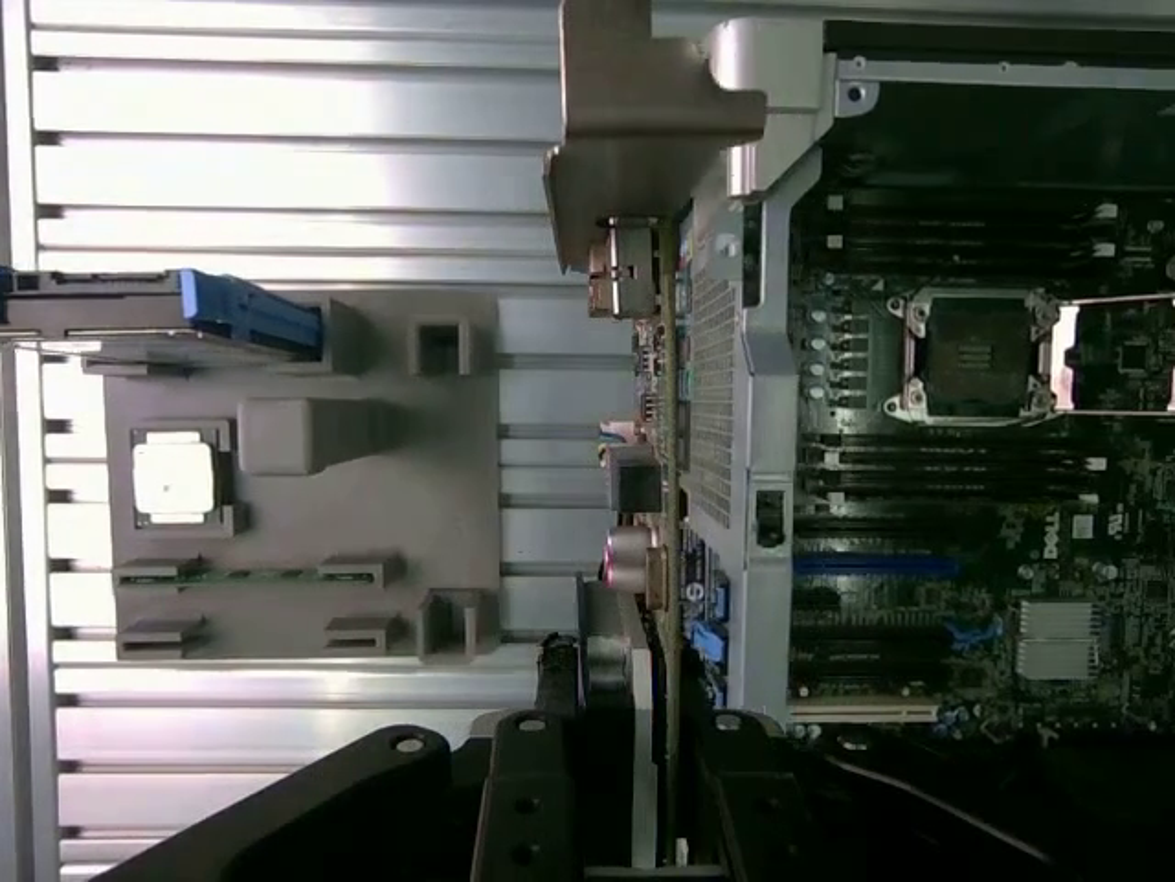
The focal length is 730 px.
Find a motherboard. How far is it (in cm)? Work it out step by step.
Pixel: (981, 335)
Opposite edges: (976, 735), (980, 191)
Size in pixels = sqrt((980 - 976)**2 + (735 - 191)**2) = 544 px
Real size ~ 30.6 cm
Distance from the camera = focal length * real size / size in pixels = 730 * 30.6 / 544 = 41.1 cm
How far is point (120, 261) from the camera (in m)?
0.40
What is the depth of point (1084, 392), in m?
0.40
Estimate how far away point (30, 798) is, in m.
0.42
